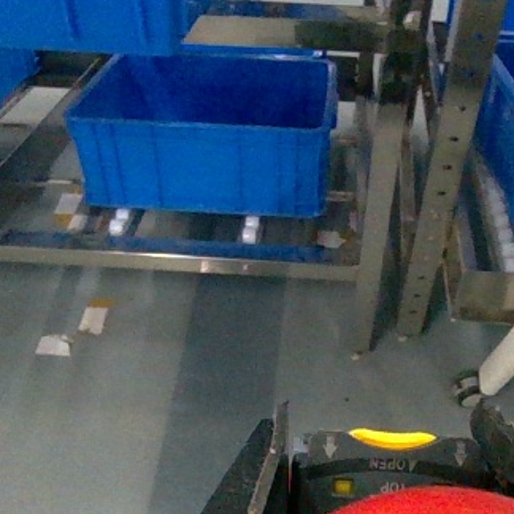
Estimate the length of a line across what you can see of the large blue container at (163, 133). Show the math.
True span ≈ 41.1 cm
Edges: (70, 131), (328, 137)
Apparent span = sqrt((328 - 70)^2 + (137 - 131)^2) = 258 px
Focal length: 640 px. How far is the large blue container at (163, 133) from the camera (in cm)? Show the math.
Depth = focal length * true span / apparent span = 640 * 41.1 / 258 = 102.0 cm
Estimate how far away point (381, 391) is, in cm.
118.8
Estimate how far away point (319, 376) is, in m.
1.21
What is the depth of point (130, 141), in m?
1.02
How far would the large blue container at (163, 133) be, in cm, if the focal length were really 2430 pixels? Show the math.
Depth = focal length * true span / apparent span = 2430 * 41.1 / 258 = 387.1 cm
